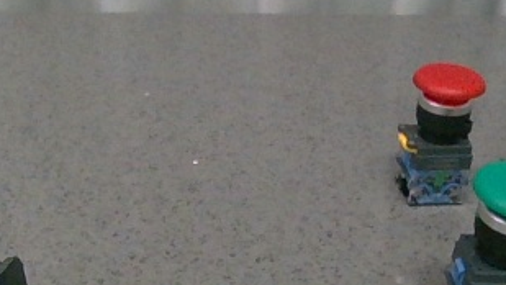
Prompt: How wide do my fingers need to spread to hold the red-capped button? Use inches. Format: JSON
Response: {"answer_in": 1.4}

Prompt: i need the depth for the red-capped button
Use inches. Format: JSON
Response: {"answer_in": 13.5}

